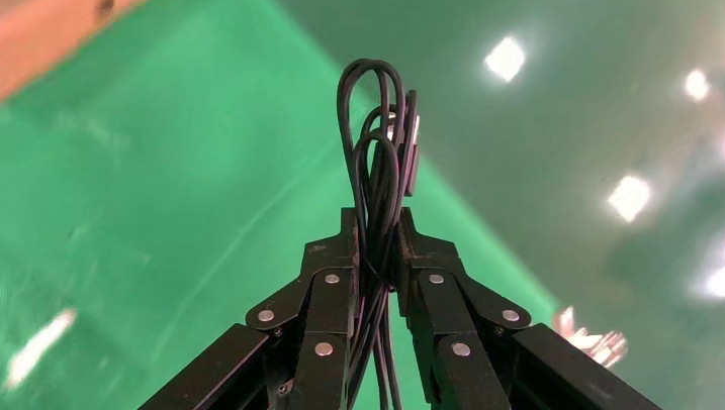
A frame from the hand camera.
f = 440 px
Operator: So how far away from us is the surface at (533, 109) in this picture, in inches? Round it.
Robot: 16 inches
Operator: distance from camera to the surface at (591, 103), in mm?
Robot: 416 millimeters
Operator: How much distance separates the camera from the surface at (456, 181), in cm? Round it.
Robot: 36 centimeters
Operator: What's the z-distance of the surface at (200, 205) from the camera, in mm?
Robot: 298 millimeters
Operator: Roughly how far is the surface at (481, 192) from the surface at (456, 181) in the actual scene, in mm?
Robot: 25 millimeters
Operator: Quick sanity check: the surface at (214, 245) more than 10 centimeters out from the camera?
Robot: Yes
